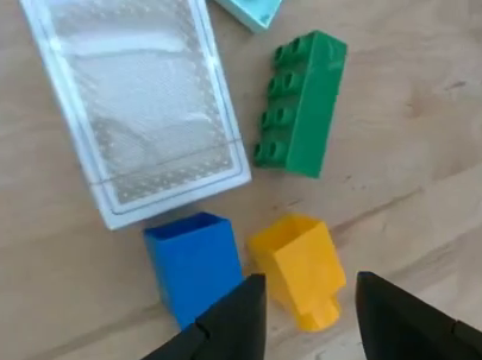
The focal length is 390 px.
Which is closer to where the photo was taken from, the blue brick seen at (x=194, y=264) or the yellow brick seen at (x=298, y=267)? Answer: The blue brick
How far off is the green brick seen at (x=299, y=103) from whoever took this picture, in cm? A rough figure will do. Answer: 17cm
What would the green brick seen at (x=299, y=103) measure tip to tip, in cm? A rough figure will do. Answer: 6cm
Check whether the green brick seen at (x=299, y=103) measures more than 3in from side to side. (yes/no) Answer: No
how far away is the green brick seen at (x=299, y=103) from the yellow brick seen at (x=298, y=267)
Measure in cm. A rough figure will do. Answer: 7cm
